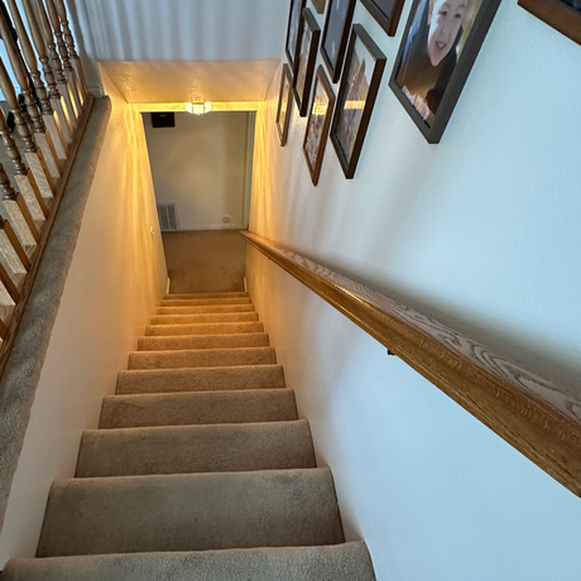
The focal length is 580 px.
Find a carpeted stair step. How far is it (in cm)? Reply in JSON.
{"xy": [190, 512], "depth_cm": 153.9}
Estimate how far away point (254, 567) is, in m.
1.306
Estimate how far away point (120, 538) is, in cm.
151.1
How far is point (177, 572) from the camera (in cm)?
130.2
